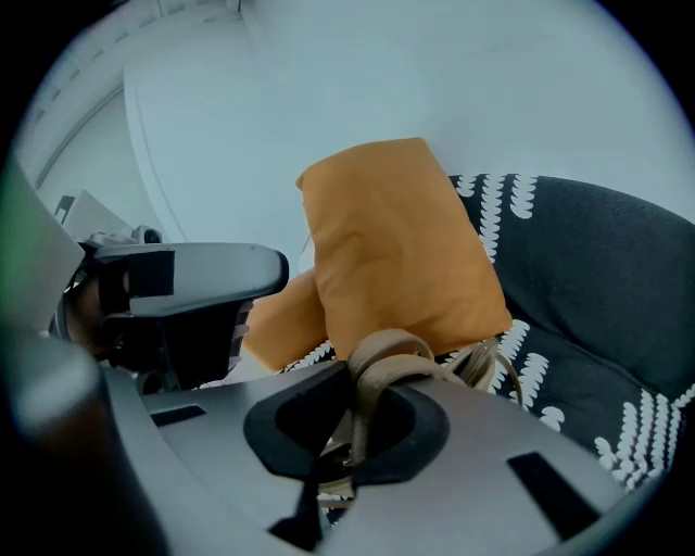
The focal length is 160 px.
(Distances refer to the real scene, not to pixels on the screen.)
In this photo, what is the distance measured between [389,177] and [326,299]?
0.28 meters

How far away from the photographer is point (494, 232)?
11.30 inches

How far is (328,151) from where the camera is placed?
731mm

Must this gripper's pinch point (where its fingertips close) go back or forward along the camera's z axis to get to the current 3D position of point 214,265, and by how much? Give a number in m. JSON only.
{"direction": "back", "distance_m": 0.038}

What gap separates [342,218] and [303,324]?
1.002 ft

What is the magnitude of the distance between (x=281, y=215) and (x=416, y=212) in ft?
3.55

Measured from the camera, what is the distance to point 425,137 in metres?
0.36

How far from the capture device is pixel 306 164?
35.98 inches

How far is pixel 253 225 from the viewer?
3.402ft

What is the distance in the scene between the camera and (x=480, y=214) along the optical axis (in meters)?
0.30

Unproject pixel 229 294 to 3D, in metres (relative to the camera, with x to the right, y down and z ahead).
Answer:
(-0.061, 0.007, 0.073)

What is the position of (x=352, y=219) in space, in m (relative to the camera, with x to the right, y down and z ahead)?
(0.006, -0.113, 0.290)

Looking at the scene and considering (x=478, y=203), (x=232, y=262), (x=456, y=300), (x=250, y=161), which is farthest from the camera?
(x=250, y=161)

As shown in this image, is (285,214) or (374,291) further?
(285,214)

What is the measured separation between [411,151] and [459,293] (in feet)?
1.06

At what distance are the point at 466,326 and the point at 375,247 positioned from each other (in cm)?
22.2

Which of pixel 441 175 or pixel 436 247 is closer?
pixel 436 247

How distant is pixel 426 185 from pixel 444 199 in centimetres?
4.5

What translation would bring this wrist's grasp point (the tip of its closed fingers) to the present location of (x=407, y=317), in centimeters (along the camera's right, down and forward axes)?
(10.7, 1.0, 16.4)

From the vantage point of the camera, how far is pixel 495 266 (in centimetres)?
30.4

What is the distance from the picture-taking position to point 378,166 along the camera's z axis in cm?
29.1

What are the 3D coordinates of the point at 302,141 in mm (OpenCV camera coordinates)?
(-296, -884, 835)

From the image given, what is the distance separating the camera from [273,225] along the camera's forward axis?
1.09 meters

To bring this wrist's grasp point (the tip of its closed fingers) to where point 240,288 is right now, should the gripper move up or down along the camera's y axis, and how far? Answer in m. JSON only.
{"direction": "up", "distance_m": 0.049}

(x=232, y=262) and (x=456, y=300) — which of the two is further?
(x=456, y=300)

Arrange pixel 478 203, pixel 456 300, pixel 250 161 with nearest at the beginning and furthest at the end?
pixel 456 300, pixel 478 203, pixel 250 161

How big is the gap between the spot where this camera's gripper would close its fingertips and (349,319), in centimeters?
20.1
